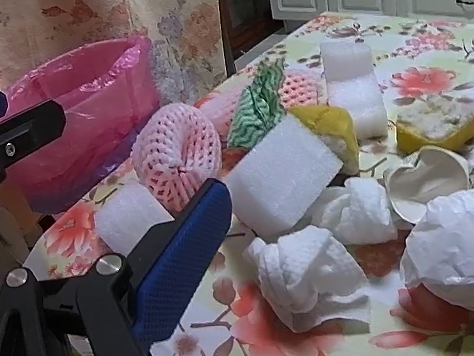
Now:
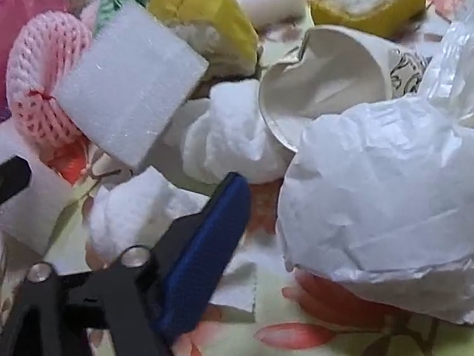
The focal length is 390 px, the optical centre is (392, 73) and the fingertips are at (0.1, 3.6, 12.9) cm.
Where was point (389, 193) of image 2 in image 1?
out of view
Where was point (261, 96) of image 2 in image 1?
[387, 187]
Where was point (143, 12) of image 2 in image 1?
[299, 124]
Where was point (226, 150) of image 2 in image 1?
[363, 218]
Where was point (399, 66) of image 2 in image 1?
[471, 173]
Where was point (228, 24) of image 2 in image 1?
[350, 139]
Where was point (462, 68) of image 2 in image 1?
out of view
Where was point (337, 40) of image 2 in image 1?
[439, 155]
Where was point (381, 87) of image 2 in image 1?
[465, 183]
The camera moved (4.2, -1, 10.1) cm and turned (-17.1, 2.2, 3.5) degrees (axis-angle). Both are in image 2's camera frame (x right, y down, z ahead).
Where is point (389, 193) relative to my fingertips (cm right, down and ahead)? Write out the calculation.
In image 1: out of view, so can't triangulate
Depth ≈ 10.2 cm
Right of the camera = (x − centre x) × depth ÷ focal length = (389 − 392) × 10.2 ÷ 390 = -0.1 cm
Down from the camera = (y − centre y) × depth ÷ focal length = (193 − 73) × 10.2 ÷ 390 = 3.1 cm
From the fingertips = (right, down, depth) − fingertips = (-0.1, 3.1, 10.2) − (0.1, 3.6, 12.9) = (-0.2, -0.5, -2.7) cm
Between the fingers? maybe
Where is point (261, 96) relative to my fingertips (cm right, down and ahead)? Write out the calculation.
In image 1: (387, 187)
Lens distortion: small
With the camera's turn undone = (387, 187) rotated by (17.1, -2.2, -3.5) degrees = (376, 68)
Disparity in x = 376 − 261 = 115 px
Pixels from centre = 376 − 392 = -16 px
Depth = (focal length × move right − pixels from centre × move ahead) ÷ disparity = (390 × 4.2 − (-16) × 10.1) ÷ 115 = (1638 − (-161.6)) ÷ 115 = 1799.6 ÷ 115 = 15.6 cm
Right of the camera ≈ -5.5 cm
Down from the camera ≈ 1.0 cm
From the fingertips = (right, down, depth) − fingertips = (-5.5, 1.0, 15.6) − (0.1, 3.6, 12.9) = (-5.6, -2.6, 2.7) cm
Between the fingers? no
